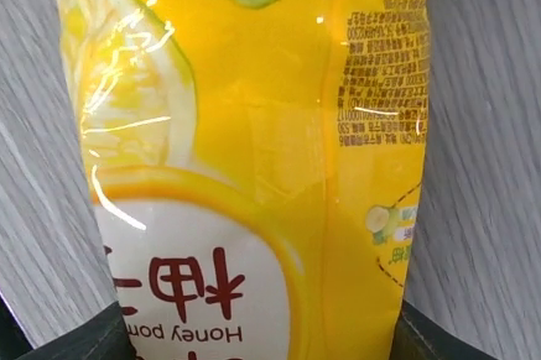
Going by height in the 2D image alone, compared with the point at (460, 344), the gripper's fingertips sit higher.
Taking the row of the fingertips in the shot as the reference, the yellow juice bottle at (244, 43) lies above it.
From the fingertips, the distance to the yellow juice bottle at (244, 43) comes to 0.079m.
